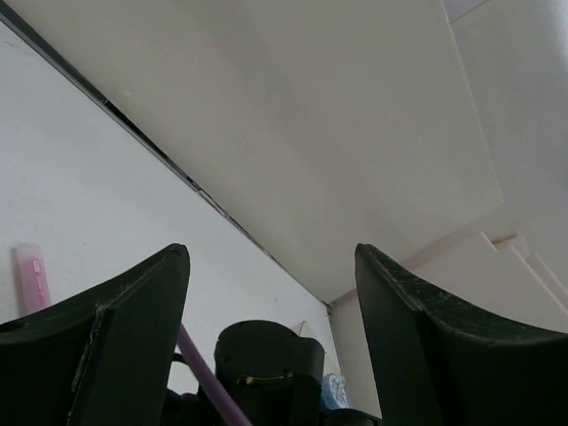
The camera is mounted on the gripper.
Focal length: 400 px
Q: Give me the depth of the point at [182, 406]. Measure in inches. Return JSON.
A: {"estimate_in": 10.6}
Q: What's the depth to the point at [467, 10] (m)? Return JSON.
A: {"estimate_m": 0.737}
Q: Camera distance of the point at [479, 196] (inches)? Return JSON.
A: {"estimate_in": 39.3}
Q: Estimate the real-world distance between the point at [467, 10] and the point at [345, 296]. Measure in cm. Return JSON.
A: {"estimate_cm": 77.1}
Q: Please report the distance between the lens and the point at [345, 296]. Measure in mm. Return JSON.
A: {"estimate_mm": 1161}
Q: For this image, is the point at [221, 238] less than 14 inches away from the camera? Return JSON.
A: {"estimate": false}
